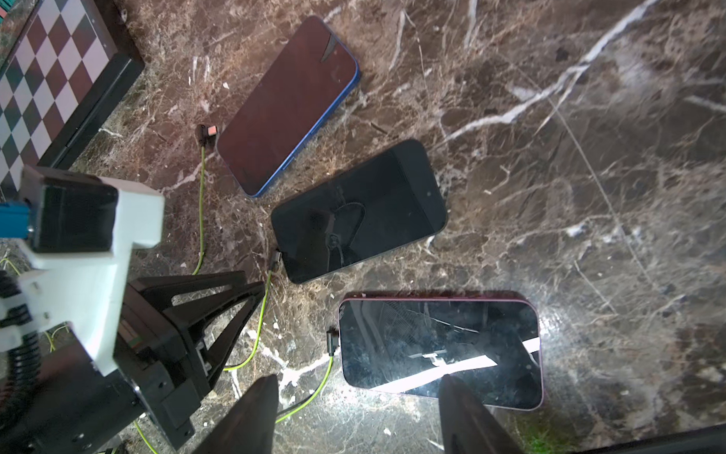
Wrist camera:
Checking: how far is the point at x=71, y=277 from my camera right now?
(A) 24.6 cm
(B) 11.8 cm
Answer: (B)
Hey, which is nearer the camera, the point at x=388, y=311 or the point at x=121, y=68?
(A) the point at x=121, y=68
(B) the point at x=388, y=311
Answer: (B)
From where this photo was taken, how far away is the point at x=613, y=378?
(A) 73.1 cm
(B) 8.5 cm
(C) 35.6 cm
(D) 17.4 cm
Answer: (D)
